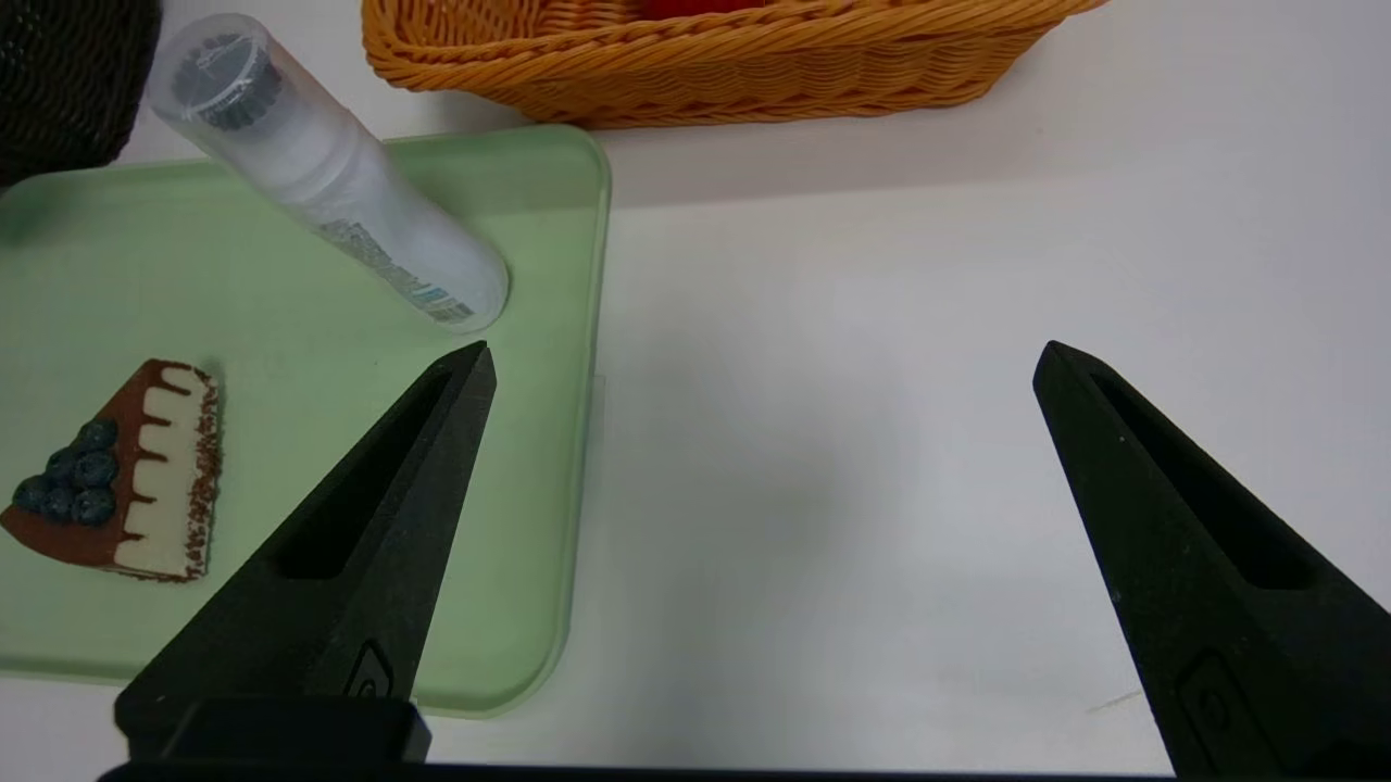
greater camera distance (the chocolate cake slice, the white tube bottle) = chocolate cake slice
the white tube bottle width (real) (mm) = 37
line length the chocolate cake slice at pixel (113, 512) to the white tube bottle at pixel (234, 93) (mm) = 198
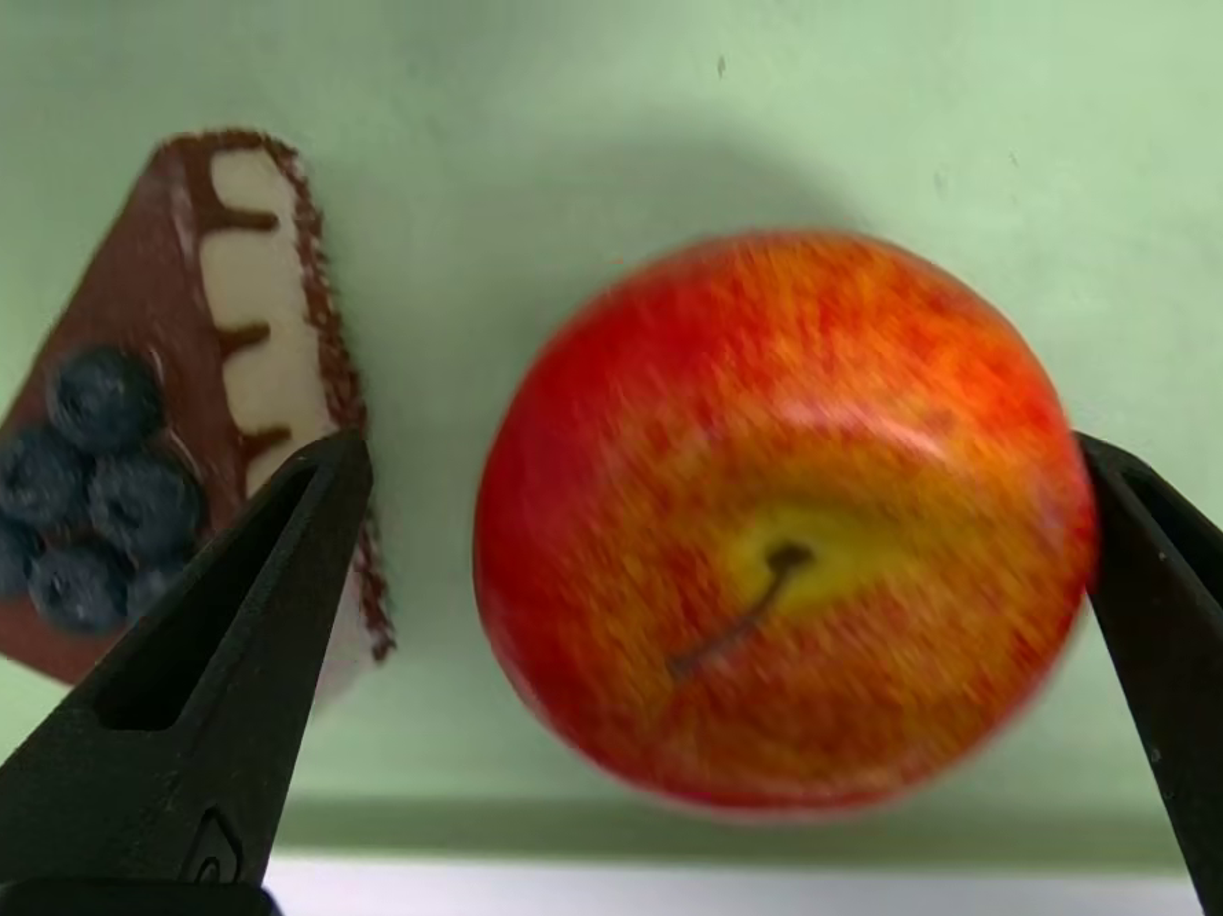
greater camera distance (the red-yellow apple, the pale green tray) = pale green tray
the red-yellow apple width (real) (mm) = 69
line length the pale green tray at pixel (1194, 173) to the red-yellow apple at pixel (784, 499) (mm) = 106
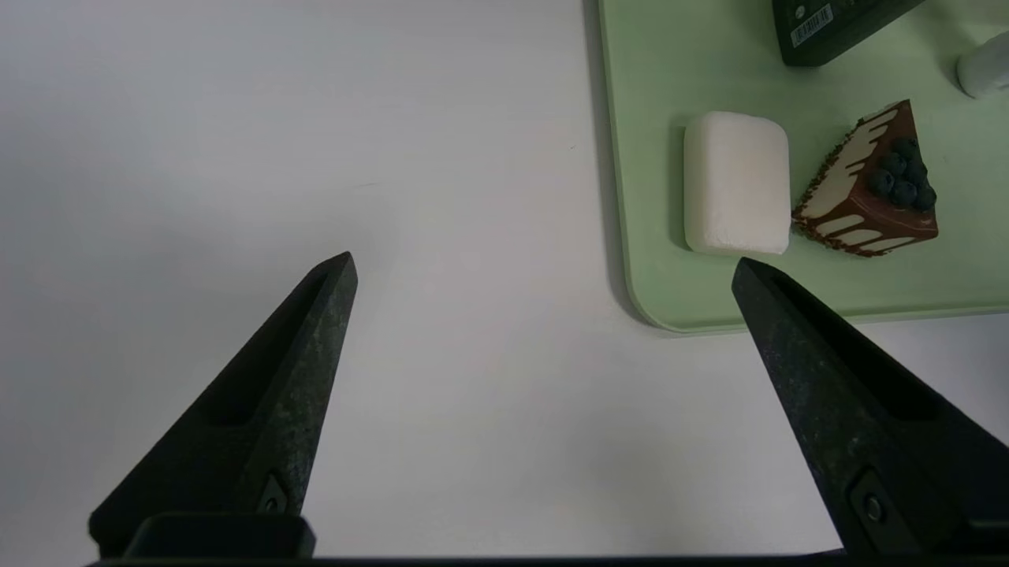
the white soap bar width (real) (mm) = 63
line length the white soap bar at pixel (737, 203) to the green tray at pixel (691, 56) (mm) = 113
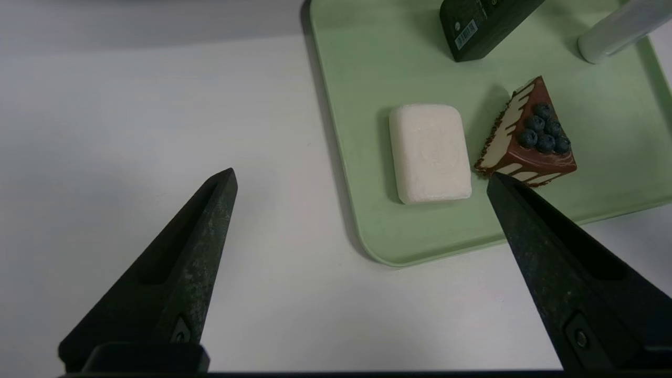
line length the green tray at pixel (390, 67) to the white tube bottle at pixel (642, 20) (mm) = 235
